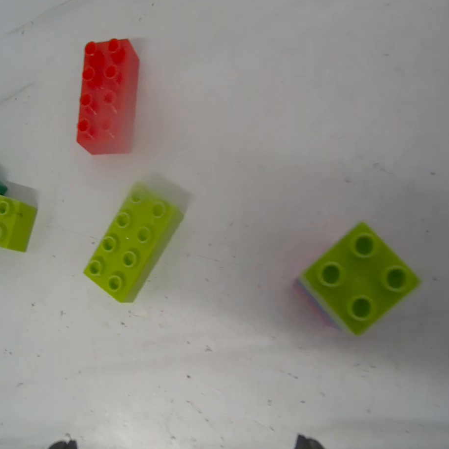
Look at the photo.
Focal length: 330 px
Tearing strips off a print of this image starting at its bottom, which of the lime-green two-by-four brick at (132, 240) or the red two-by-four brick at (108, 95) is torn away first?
the lime-green two-by-four brick

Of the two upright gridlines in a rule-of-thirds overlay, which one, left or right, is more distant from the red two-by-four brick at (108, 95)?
right

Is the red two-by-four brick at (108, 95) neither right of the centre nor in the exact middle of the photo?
yes

